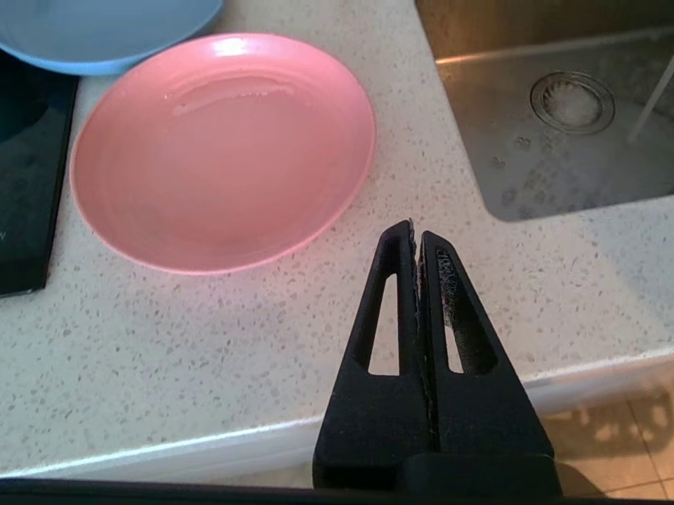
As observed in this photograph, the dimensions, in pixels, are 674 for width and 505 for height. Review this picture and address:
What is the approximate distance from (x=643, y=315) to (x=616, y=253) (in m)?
0.041

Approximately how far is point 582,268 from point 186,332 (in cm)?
24.3

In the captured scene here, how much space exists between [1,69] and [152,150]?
168 millimetres

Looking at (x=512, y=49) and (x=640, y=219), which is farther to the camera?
(x=512, y=49)

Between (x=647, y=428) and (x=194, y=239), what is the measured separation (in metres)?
1.032

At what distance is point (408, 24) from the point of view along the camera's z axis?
14.62 inches

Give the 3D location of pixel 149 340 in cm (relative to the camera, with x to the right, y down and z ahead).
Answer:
(-11.1, 5.3, 27.9)

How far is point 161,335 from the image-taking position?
0.916 feet

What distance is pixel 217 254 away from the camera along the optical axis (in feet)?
0.966

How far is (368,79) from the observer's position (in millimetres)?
349

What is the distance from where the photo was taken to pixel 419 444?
0.243 feet

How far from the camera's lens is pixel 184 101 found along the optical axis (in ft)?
1.205

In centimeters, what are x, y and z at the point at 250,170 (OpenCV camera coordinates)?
(-6.2, -5.9, 33.7)

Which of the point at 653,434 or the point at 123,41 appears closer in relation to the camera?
the point at 123,41

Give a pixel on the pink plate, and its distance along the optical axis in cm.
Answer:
(219,148), 34.9 cm

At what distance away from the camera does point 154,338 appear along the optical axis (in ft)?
0.916

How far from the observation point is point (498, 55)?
2.218ft

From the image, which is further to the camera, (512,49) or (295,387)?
(512,49)
